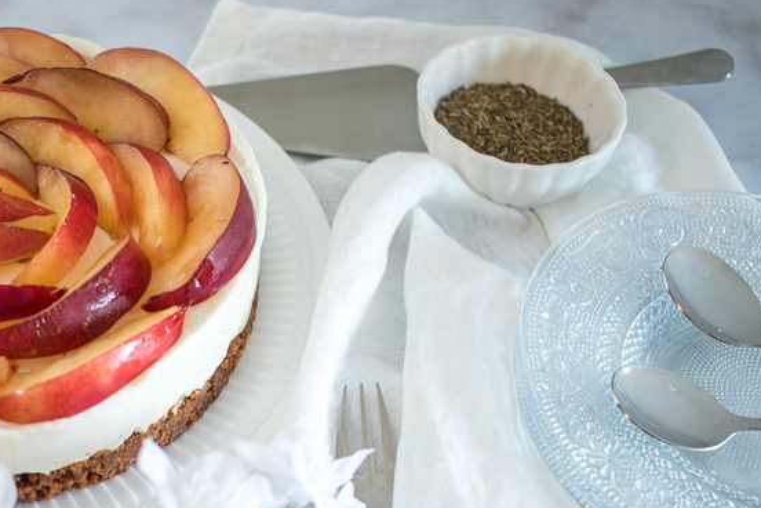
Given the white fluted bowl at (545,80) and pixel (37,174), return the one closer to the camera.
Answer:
pixel (37,174)
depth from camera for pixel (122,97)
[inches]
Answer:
16.3in
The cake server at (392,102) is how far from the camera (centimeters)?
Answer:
53.2cm
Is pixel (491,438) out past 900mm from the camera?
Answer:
no
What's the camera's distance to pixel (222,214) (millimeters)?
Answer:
384mm
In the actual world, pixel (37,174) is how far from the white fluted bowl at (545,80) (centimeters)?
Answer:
24.0cm
